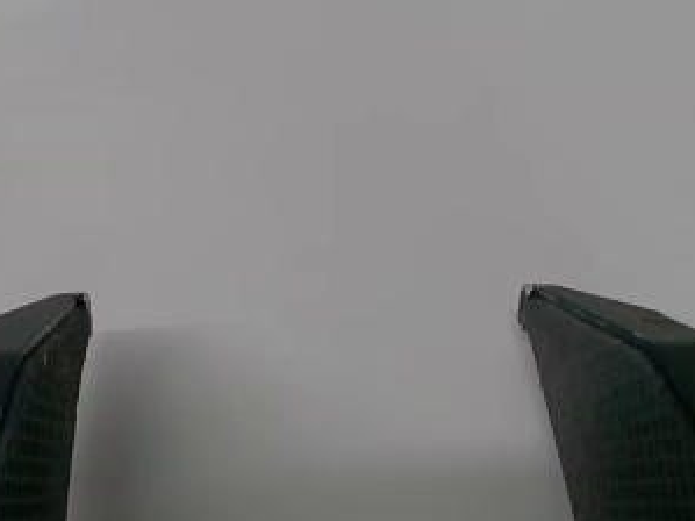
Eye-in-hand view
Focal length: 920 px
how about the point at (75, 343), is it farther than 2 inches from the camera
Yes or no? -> yes
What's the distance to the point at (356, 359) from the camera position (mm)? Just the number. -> 109
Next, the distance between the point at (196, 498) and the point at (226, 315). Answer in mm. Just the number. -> 23
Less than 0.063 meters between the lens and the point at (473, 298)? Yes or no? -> no
